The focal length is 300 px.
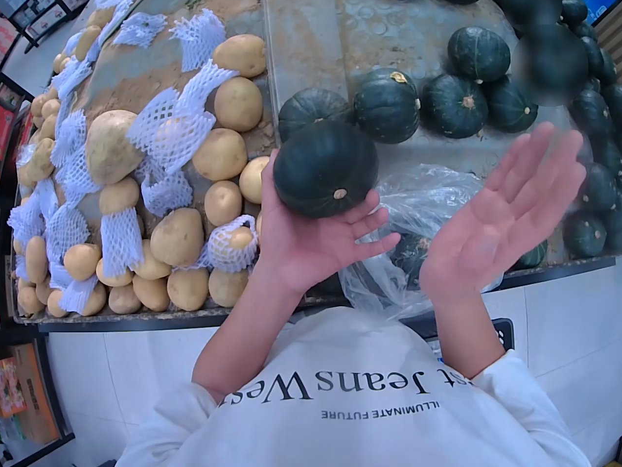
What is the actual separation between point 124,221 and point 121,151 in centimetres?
10.4

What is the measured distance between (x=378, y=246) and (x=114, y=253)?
0.369m

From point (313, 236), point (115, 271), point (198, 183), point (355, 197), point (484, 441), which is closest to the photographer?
point (484, 441)

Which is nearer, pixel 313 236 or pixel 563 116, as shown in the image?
pixel 313 236

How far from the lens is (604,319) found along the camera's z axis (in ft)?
4.059

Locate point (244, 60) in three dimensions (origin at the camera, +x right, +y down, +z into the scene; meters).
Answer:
(-0.093, -0.226, 0.340)

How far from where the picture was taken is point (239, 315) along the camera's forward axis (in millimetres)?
300

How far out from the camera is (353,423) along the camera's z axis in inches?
7.33

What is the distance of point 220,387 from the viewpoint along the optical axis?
305 millimetres

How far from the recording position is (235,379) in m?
0.299

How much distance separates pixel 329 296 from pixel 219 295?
0.158 m

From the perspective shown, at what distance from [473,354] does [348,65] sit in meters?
0.404

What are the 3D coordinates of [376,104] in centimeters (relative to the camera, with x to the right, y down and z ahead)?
(7.2, -15.4, 32.6)

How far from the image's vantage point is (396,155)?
419mm

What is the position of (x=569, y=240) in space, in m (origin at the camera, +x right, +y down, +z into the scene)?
(0.511, 0.000, 0.438)

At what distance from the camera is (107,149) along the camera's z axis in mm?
322

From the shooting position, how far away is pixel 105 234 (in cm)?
38.1

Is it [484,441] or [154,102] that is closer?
[484,441]

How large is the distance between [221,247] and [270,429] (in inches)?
9.37

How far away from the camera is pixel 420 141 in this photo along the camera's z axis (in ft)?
1.356

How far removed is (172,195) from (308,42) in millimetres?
292

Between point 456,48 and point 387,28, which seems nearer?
point 456,48

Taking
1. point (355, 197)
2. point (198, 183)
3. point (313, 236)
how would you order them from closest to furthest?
1. point (355, 197)
2. point (313, 236)
3. point (198, 183)
